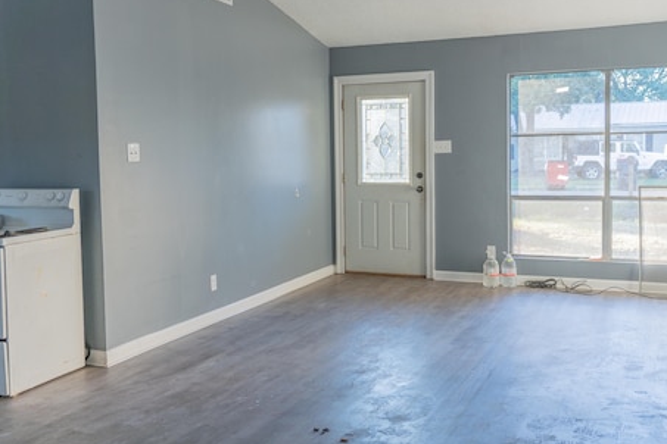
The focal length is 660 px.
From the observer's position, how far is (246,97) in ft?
18.2

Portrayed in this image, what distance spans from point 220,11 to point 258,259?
2.13 meters

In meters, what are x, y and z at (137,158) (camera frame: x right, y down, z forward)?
(-1.30, -0.42, 4.33)

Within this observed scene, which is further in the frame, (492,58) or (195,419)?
(492,58)

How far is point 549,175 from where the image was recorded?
6462 millimetres

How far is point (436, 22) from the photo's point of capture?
20.6 ft

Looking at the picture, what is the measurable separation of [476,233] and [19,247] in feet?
14.6

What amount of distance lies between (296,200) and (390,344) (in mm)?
2302

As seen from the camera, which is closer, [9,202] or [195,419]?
[195,419]

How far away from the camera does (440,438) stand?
307cm

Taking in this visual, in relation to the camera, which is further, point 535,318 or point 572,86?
point 572,86

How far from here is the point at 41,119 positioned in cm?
418

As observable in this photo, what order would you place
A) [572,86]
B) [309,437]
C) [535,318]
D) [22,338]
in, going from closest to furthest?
1. [309,437]
2. [22,338]
3. [535,318]
4. [572,86]

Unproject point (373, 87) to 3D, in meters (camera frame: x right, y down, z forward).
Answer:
(0.43, -1.45, 7.05)

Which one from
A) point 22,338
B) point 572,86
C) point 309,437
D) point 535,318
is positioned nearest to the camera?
point 309,437

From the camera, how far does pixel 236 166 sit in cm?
544

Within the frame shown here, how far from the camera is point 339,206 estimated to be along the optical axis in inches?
288

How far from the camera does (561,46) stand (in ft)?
20.6

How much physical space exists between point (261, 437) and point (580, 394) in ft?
5.70

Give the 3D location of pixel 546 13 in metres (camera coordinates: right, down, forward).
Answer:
(1.92, -1.88, 5.90)

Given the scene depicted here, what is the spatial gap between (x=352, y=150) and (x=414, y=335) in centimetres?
293

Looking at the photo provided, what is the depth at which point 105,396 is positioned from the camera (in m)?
3.64

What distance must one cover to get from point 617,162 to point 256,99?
3.41 m
